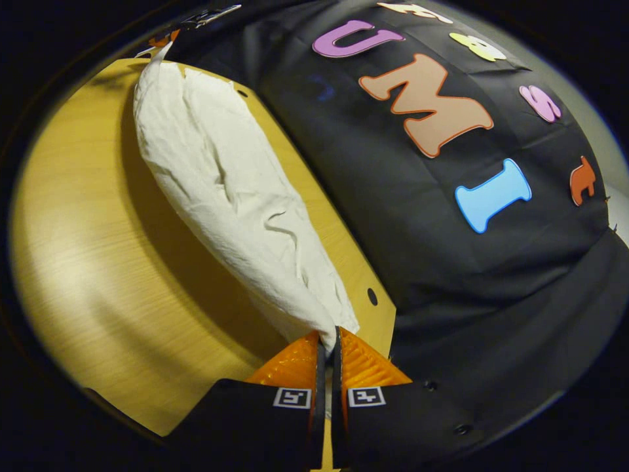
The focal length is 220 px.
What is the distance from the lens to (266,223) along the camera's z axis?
317mm

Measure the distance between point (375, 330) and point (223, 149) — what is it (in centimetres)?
51.7

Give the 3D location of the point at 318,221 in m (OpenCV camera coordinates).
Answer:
(0.010, -0.038, 0.495)

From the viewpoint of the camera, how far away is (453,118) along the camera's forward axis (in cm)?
41.6

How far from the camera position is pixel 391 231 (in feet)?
1.852

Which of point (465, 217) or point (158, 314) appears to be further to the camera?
point (465, 217)

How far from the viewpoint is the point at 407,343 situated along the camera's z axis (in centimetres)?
61.9

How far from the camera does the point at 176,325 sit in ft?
0.408

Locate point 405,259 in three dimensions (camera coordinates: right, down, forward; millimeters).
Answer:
(264, 78, 568)

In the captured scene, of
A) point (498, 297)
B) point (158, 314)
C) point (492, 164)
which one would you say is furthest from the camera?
point (498, 297)

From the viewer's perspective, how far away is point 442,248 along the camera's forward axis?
0.520 meters

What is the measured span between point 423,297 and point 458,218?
11.90 inches

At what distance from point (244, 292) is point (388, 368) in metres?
0.168

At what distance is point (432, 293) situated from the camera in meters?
0.565

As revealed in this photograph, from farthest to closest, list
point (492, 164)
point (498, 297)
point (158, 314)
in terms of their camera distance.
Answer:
point (498, 297)
point (492, 164)
point (158, 314)

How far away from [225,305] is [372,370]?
0.149m

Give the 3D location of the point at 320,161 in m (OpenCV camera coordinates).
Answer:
(0.016, -0.254, 0.598)

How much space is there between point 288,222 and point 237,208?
11.1cm

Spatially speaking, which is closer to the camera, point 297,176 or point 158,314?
point 158,314

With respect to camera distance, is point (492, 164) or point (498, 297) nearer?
point (492, 164)

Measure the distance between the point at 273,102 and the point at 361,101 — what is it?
1.042 ft

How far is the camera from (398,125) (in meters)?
0.487

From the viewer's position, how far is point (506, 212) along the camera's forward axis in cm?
43.4
